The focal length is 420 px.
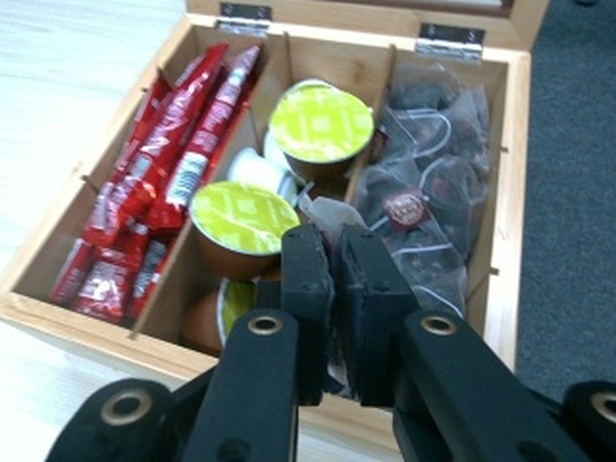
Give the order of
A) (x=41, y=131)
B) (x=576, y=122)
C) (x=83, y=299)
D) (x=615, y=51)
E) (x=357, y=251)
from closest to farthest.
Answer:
(x=357, y=251)
(x=83, y=299)
(x=41, y=131)
(x=576, y=122)
(x=615, y=51)

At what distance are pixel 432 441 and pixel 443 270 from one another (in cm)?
15.5

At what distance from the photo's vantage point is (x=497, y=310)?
17.3cm

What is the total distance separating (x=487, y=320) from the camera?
0.561 ft

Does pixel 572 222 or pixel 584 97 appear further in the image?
pixel 584 97

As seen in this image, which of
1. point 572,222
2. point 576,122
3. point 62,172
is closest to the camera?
point 62,172

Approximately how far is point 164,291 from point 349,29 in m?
0.201

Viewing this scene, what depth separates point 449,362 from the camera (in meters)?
0.064

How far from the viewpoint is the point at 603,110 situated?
1.171 m

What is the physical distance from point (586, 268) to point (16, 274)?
106.3cm

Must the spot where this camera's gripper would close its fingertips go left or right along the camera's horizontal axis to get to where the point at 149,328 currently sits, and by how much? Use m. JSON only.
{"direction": "left", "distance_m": 0.074}

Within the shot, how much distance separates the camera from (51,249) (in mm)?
205

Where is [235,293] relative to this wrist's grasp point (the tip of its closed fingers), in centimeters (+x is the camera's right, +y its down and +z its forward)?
(-4.0, 2.5, 9.7)

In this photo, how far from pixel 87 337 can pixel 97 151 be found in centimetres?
10.9

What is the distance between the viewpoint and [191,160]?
0.733 ft

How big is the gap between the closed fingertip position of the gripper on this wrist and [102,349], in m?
0.116

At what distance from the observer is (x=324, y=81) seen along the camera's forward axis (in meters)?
0.294

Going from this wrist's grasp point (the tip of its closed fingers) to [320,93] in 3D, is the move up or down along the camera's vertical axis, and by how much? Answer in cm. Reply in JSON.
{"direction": "up", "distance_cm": 8.2}

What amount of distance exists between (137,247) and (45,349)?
102mm

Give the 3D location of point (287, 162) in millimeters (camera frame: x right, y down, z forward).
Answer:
(-11, -37, 228)

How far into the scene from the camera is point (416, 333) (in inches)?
2.82

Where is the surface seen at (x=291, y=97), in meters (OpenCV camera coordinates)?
(-0.009, -0.073, 0.229)

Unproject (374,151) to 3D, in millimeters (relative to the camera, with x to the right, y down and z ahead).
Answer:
(37, -45, 240)

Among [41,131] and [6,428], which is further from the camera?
[41,131]

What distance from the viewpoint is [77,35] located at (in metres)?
0.411

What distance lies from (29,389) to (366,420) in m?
0.205

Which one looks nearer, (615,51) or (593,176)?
(593,176)
